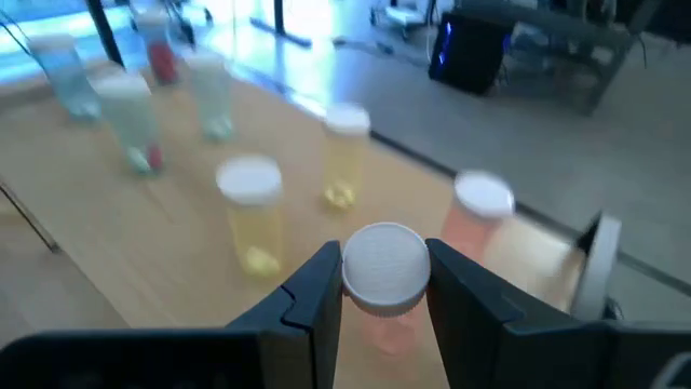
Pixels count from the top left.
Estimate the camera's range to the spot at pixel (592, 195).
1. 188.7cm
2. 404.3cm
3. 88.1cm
1
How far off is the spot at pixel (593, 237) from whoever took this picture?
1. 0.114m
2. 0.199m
2
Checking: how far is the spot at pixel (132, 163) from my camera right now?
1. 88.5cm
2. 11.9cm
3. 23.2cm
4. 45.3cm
3
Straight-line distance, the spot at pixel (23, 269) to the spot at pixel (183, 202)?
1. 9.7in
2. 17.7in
1
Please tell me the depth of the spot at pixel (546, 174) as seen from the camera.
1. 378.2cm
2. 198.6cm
2
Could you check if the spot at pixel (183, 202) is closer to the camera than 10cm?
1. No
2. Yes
1
